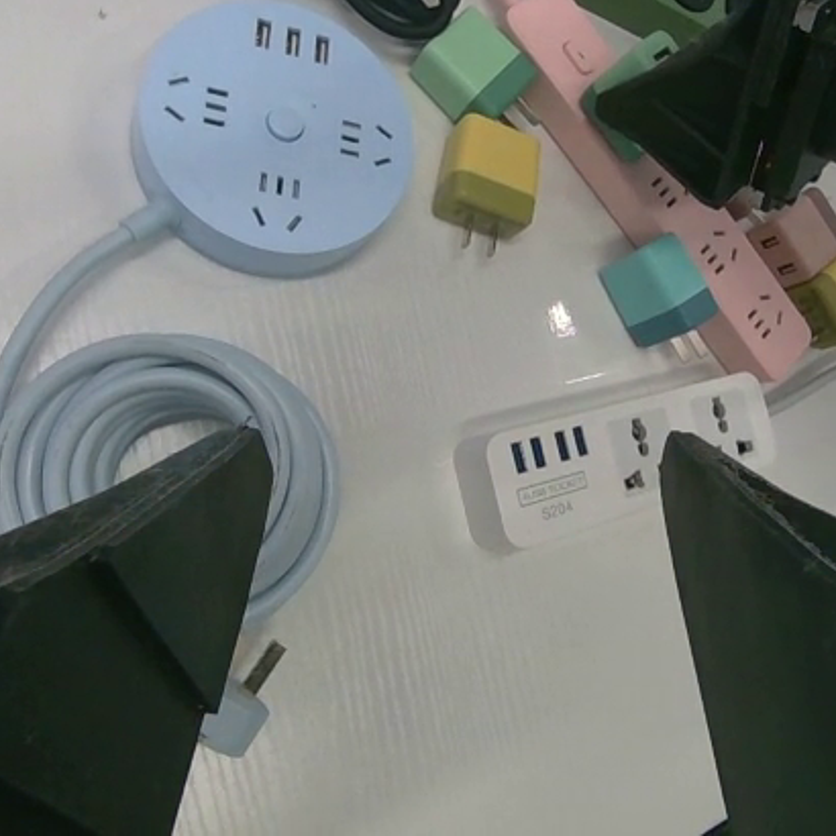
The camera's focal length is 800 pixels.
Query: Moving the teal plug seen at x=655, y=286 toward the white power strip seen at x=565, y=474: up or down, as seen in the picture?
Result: down
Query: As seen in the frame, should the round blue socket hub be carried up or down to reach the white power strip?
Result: down
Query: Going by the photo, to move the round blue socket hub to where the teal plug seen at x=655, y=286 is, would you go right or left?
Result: right
